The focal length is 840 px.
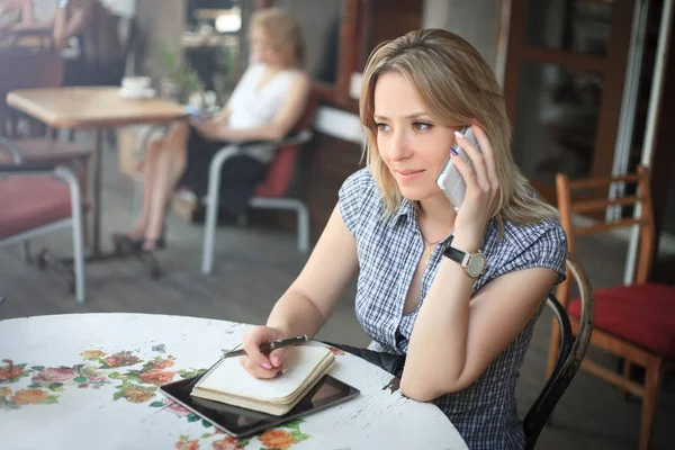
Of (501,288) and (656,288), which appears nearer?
(501,288)

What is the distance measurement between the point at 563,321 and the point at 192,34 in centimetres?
286

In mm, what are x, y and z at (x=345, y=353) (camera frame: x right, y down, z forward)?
(13, 198, 1299)

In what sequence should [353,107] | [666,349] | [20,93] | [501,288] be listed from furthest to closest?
[353,107] → [20,93] → [666,349] → [501,288]

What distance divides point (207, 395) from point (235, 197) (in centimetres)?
261

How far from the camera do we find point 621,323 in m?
2.27

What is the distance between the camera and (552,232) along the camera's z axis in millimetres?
1311

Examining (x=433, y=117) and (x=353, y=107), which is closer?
(x=433, y=117)

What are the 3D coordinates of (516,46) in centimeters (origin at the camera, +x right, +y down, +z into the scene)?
(82, -82, 386)

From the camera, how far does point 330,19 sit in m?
3.95

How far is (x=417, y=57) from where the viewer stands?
4.18 ft

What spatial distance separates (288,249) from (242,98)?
2.41 feet

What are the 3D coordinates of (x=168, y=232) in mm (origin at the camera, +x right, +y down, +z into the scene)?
(-817, 35, 4078)

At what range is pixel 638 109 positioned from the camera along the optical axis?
392 cm

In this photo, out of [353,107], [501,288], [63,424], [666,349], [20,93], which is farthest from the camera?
[353,107]

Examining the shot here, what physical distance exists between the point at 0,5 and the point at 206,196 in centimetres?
121

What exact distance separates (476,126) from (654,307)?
52.5 inches

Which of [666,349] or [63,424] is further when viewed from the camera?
[666,349]

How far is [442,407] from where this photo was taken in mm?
1349

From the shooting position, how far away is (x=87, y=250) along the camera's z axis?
3.72 meters

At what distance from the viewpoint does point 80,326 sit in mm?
1330

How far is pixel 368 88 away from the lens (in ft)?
4.46

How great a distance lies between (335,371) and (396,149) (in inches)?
13.5
